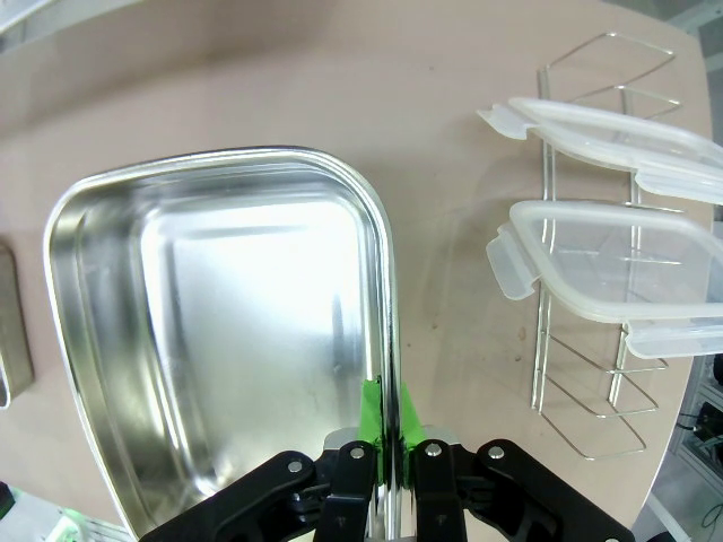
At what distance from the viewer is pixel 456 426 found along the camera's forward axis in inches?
13.72

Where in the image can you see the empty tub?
(227,317)

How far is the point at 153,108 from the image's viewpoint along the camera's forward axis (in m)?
0.303

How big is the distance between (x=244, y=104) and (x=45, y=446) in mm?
473

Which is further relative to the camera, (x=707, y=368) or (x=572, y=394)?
(x=707, y=368)

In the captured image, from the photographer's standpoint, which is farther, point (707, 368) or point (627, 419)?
point (707, 368)

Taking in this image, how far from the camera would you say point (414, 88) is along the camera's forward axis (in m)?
0.296

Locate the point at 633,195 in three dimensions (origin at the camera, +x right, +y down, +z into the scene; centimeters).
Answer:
(24.1, -7.6, 30.3)

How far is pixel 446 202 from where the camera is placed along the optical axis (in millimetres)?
312

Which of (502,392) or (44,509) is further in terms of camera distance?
(44,509)

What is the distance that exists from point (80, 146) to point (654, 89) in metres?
0.543

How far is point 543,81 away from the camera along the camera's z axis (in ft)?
0.951

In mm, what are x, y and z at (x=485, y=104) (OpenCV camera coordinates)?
(99, -141, 296)

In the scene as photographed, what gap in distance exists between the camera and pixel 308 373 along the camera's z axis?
1.008 ft

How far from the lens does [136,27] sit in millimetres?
287

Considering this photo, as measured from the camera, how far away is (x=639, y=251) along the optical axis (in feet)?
1.012

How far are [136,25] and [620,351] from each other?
549mm

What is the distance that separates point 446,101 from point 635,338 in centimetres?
22.6
